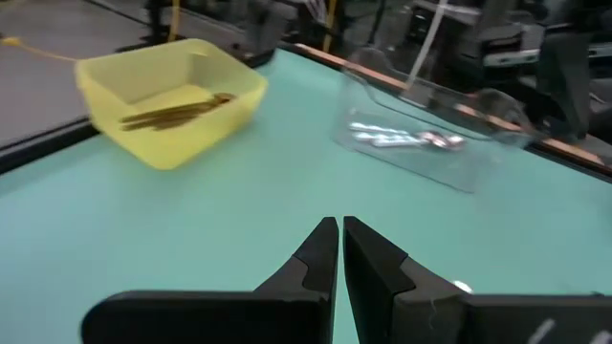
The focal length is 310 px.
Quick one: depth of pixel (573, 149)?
60.5 centimeters, roughly.
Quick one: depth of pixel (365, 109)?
42.2 centimeters, roughly.
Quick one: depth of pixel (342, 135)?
44.5 centimeters, roughly.
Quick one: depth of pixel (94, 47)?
244.8 centimeters, roughly.
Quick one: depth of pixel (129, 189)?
30.1 centimeters, roughly.
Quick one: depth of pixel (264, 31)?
273.8 centimeters, roughly.
